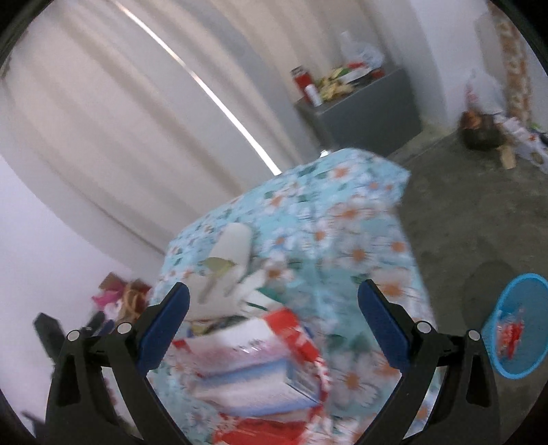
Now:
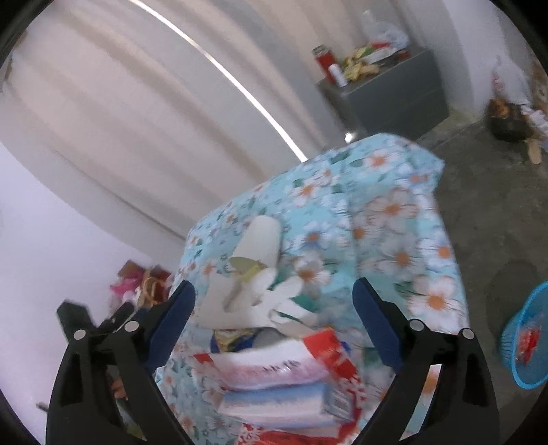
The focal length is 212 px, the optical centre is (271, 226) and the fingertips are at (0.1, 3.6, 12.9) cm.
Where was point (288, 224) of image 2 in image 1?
[258, 231]
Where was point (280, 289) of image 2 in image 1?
[247, 281]
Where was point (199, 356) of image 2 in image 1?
[176, 343]
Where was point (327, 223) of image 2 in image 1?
[292, 228]
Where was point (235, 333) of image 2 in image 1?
[209, 323]
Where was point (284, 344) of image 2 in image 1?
[248, 323]
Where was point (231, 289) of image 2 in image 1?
[206, 284]
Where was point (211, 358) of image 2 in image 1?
[186, 343]
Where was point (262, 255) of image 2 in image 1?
[233, 256]
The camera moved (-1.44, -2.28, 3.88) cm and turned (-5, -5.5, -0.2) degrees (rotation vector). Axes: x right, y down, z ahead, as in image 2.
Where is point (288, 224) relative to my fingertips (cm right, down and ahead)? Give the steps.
Same point in image 1: (258, 231)
Lens distortion: small
With the camera's turn undone = (258, 231) rotated by (5, 5.5, 0.2) degrees = (278, 212)
Parallax in y = 212 - 224 = -12 px
Pixels from centre = 212 - 226 = -14 px
Depth = (focal length * move down - pixels from centre * move ahead) / parallax = (212 * (-2.28) - (-14) * 3.88) / (-12) = (-483.36 - (-54.32)) / (-12) = -429.04 / (-12) = 35.8 cm
Right of the camera = (x - centre x) * depth / focal length = (288 - 271) * 35.8 / 212 = 2.9 cm
Down from the camera = (y - centre y) * depth / focal length = (224 - 226) * 35.8 / 212 = -0.3 cm
From the fingertips = (right, down, depth) - fingertips = (2.9, -0.3, 35.8) - (0.1, 3.6, 12.9) = (2.8, -3.9, 22.9) cm
Between the fingers? no
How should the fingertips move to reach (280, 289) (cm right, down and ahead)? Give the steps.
Same point in image 1: (247, 281)
Lens distortion: small
With the camera's turn undone = (247, 281) rotated by (5, 5.5, 0.2) degrees = (268, 261)
Parallax in y = 261 - 289 = -28 px
Pixels from centre = 261 - 226 = 35 px
Depth = (focal length * move down - pixels from centre * move ahead) / parallax = (212 * (-2.28) - 35 * 3.88) / (-28) = (-483.36 - 135.8) / (-28) = -619.16 / (-28) = 22.1 cm
Right of the camera: about 0.9 cm
Down from the camera: about 6.8 cm
From the fingertips = (right, down, depth) - fingertips = (0.9, 6.8, 22.1) - (0.1, 3.6, 12.9) = (0.8, 3.2, 9.2) cm
Between the fingers? no
